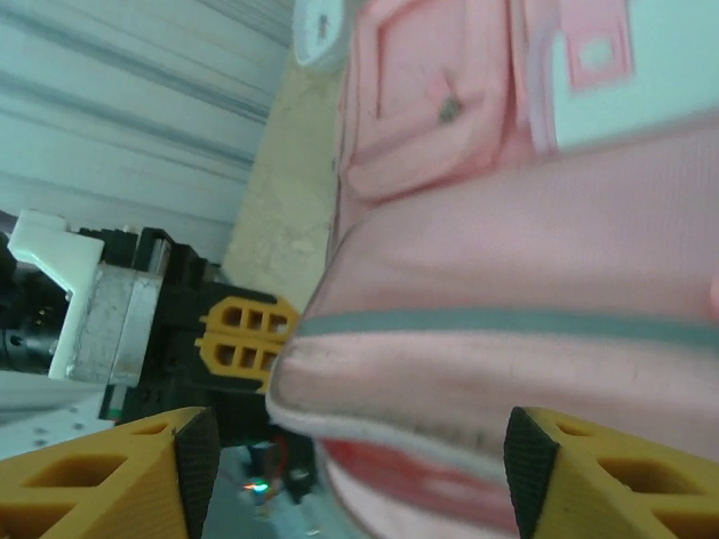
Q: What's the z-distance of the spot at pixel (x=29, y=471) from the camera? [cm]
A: It's about 6.6 cm away.
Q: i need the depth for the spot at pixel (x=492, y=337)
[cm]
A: 15.7 cm.
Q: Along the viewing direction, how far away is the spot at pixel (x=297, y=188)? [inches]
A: Around 20.8 in.
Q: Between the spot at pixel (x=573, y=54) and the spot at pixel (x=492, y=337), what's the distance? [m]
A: 0.130 m
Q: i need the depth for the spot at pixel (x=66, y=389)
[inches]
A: Close to 25.5 in.
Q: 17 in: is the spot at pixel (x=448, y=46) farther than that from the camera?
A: No
